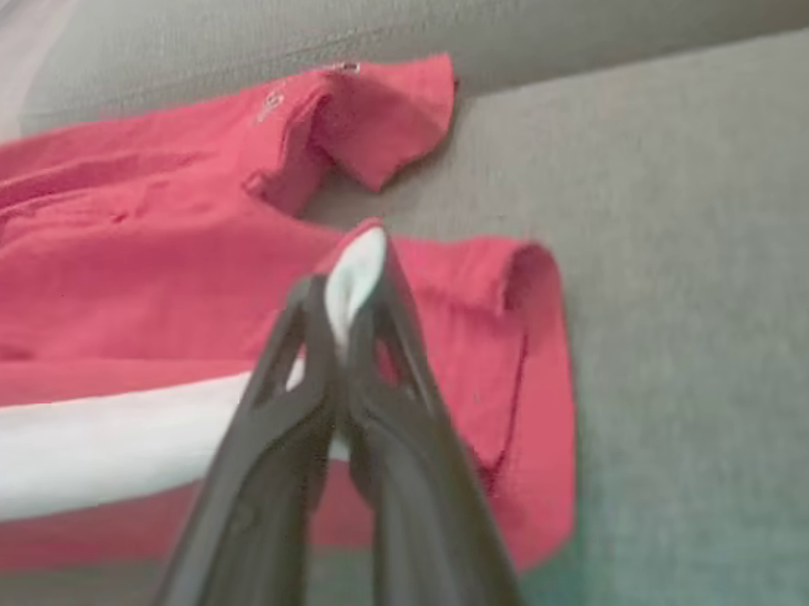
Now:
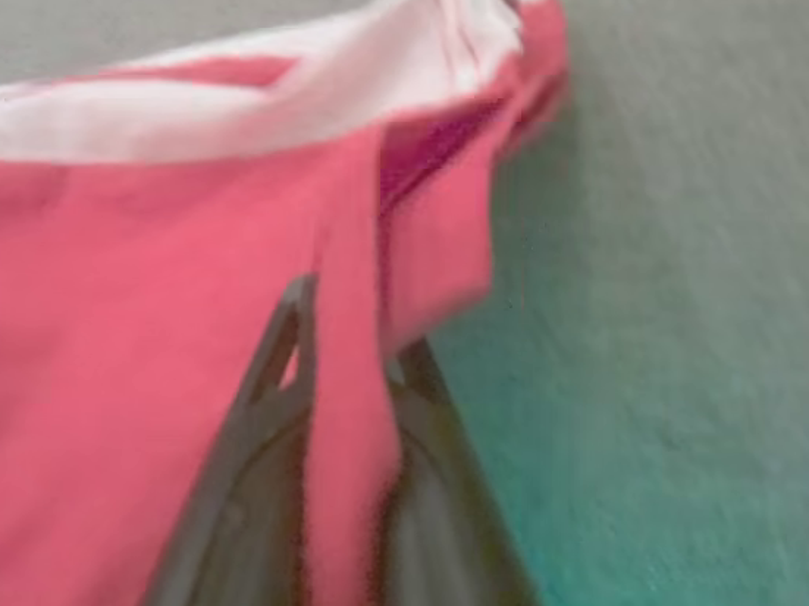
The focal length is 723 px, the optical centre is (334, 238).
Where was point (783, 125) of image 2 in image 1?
out of view
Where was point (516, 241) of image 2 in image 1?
out of view
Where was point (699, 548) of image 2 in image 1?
out of view
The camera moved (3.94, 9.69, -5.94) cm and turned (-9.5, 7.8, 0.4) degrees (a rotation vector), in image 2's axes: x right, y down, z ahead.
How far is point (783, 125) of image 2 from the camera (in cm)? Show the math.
Same point in image 1: out of view, so can't triangulate
Estimated depth ≈ 15.1 cm
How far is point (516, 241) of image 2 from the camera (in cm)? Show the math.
Same point in image 1: out of view, so can't triangulate
Estimated depth ≈ 15.0 cm
